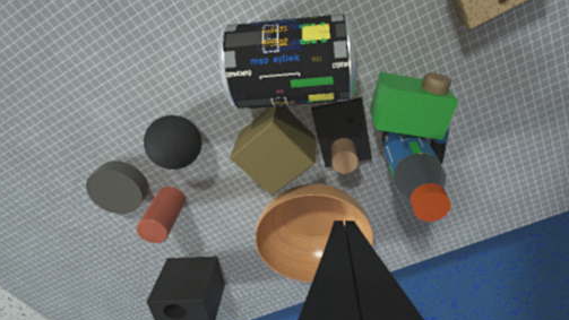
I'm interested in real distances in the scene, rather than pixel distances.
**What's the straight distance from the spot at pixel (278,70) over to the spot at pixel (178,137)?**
130 mm

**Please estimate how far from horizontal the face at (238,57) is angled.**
28 degrees

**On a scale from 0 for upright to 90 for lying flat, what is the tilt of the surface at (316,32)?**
37 degrees

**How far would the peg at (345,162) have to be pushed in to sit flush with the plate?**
28 mm

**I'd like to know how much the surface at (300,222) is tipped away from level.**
0 degrees

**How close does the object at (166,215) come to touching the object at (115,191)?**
11 mm

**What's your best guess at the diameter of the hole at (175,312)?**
29 mm

